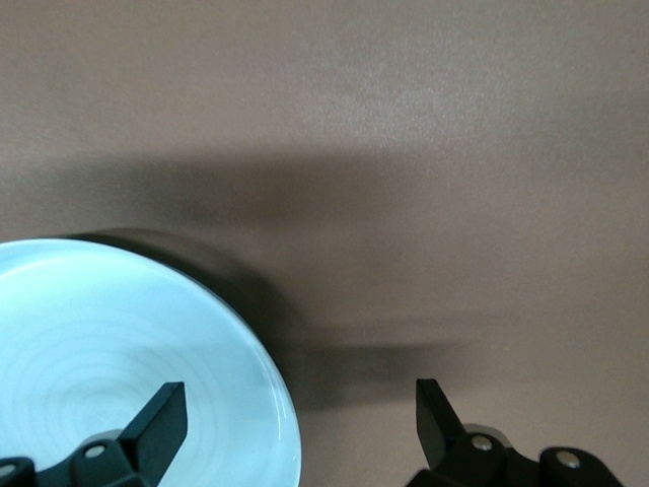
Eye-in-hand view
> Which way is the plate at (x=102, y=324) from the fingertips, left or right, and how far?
left 3.5 inches
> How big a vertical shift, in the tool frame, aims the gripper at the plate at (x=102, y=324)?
up 0.9 inches
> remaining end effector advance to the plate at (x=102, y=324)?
0.5 inches
